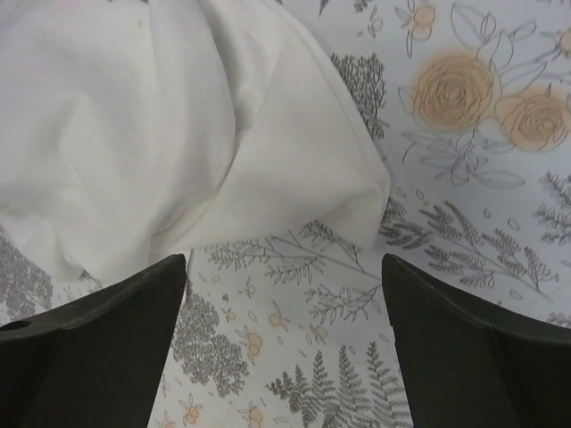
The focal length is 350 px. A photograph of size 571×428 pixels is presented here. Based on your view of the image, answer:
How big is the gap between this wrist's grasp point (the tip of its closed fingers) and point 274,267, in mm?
88

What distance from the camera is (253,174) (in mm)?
206

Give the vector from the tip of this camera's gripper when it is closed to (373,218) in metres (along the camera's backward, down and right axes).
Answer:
(-0.048, -0.019, 0.051)

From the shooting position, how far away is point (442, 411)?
91 millimetres

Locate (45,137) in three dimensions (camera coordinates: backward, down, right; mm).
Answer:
(-205, -47, -142)

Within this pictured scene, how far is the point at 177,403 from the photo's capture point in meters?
0.291

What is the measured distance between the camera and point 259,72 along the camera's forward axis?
0.732 feet

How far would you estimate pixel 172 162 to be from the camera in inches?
7.71

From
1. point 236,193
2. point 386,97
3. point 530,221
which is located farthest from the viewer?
point 236,193

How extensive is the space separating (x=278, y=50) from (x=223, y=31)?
41 millimetres

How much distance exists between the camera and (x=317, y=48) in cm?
20.5

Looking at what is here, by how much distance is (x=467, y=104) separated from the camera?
178mm

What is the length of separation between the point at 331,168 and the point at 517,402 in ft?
0.463

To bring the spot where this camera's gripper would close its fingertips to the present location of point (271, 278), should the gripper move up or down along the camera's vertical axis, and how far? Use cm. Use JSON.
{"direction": "down", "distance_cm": 2.2}

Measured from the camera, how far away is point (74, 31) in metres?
0.207

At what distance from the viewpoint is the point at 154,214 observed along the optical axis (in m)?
0.199

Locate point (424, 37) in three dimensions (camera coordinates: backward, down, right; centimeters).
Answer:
(-18.2, -9.5, 7.3)

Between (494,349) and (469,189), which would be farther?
(469,189)

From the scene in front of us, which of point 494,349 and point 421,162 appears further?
point 421,162

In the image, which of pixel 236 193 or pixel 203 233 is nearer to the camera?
pixel 236 193

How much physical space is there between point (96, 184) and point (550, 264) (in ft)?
0.819

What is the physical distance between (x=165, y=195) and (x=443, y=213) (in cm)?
15.4

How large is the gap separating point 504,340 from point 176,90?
0.192 metres

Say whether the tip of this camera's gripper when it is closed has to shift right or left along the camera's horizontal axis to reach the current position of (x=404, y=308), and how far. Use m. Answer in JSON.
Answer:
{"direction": "right", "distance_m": 0.042}

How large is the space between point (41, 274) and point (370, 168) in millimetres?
346

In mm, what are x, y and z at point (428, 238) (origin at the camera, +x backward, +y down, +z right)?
(-193, 11, 79)

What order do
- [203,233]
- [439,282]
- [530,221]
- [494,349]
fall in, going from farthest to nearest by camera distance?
[203,233]
[530,221]
[439,282]
[494,349]
